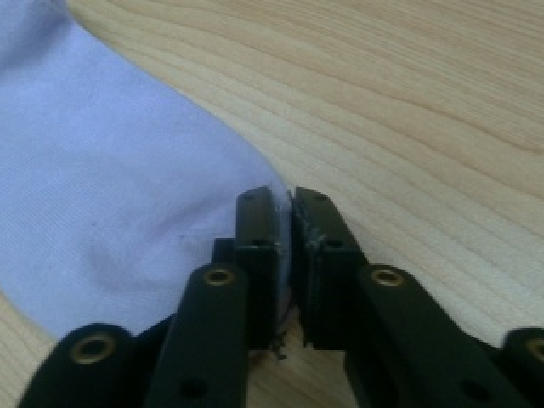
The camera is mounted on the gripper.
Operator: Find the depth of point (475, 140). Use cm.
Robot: Close to 12.9 centimetres.
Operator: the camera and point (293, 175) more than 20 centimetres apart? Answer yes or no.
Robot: no
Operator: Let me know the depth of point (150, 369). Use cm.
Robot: That's 6.0 centimetres.
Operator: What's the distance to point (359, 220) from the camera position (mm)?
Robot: About 119 millimetres.
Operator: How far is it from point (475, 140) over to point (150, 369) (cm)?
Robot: My estimate is 12.3 centimetres.
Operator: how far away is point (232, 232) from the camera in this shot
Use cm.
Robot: Depth: 9.8 centimetres.
